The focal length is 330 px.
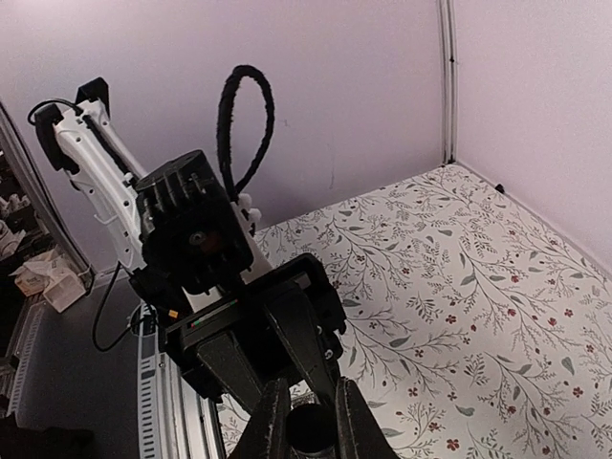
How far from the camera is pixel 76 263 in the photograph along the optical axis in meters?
0.66

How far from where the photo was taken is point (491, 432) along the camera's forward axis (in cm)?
31.0

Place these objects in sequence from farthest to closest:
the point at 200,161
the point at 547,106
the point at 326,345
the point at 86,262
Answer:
the point at 86,262 > the point at 547,106 > the point at 326,345 > the point at 200,161

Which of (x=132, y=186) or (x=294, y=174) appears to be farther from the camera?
(x=294, y=174)

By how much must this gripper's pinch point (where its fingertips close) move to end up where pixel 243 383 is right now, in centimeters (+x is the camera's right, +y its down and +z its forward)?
(-2.9, 1.6, 3.7)

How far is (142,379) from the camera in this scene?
46.5 cm

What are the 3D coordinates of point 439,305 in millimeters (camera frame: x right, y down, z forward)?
(212, 125, 486)

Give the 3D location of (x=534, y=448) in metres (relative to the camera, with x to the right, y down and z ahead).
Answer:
(0.284, 0.275, 0.273)

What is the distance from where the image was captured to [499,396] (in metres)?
0.34

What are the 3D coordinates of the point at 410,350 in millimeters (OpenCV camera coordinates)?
(151, 178, 437)

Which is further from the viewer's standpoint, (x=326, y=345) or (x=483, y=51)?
(x=483, y=51)

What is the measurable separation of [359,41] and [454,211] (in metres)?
0.43

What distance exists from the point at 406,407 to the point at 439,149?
27.91 inches

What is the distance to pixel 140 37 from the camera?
1.605 ft

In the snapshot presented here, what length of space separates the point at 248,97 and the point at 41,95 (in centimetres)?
44.3

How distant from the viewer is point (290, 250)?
2.180 feet

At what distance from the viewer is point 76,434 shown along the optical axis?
0.35 meters

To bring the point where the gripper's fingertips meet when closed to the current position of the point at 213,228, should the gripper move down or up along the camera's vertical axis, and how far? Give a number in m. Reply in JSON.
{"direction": "up", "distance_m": 0.052}

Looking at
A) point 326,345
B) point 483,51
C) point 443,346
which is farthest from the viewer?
point 483,51

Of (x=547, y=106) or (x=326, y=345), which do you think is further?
(x=547, y=106)

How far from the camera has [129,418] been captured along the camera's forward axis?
404 mm

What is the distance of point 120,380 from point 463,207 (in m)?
0.77

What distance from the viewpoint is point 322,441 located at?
66 mm

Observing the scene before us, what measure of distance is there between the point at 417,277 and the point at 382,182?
375mm

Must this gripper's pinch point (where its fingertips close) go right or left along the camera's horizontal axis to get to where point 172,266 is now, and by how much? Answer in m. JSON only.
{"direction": "left", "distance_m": 0.055}

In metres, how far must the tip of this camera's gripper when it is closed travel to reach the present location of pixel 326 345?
0.08

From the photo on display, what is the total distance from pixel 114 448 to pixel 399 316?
1.652 feet
